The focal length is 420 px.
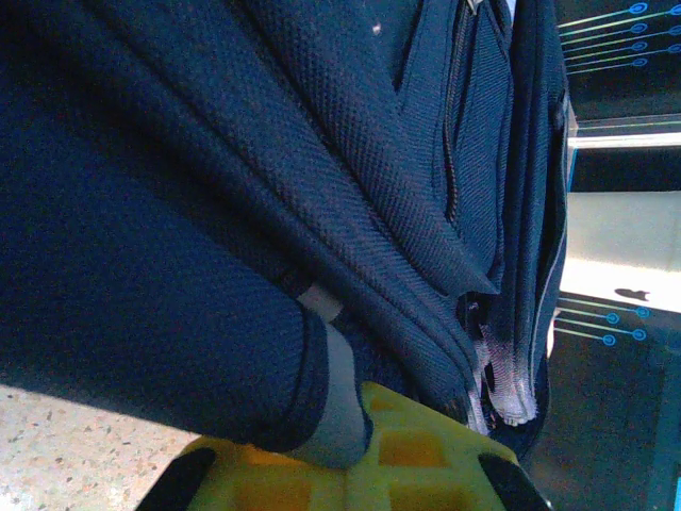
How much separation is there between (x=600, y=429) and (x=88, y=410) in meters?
0.77

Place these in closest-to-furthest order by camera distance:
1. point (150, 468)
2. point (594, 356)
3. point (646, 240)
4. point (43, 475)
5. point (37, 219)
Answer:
point (37, 219), point (43, 475), point (150, 468), point (646, 240), point (594, 356)

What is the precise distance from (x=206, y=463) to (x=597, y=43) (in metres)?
0.70

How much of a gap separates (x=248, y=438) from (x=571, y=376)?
0.79m

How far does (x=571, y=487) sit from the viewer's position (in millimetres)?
673

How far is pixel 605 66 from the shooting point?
1.963ft

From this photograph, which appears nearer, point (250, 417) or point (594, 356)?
point (250, 417)

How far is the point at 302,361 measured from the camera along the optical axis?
6.1 cm

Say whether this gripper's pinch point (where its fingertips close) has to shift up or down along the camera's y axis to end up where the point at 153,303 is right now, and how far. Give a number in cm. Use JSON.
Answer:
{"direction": "up", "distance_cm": 2.8}

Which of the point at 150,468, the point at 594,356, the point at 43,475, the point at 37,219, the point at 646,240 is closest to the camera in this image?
the point at 37,219

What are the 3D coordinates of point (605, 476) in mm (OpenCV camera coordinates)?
(422, 351, 650)

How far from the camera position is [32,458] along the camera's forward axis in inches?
4.95

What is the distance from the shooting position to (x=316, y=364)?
0.203ft

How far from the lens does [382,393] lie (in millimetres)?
83

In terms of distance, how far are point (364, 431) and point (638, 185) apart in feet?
2.73

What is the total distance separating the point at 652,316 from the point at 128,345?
0.81 meters

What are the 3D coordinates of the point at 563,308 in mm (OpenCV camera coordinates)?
(399, 95, 737)

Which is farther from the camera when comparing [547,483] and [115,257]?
[547,483]

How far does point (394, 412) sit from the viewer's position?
76 mm

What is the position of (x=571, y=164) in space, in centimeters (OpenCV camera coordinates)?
(42.7, -16.7, 75.8)

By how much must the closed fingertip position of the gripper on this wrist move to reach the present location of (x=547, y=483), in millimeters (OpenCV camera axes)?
(350, 354, 601)

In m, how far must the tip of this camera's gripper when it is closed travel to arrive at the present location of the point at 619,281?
0.56

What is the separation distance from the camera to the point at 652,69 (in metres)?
0.59

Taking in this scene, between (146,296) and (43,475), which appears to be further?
(43,475)

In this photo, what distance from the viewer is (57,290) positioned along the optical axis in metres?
0.05

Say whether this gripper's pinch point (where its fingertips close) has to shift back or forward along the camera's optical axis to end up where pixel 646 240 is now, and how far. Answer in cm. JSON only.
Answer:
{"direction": "forward", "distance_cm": 40.7}
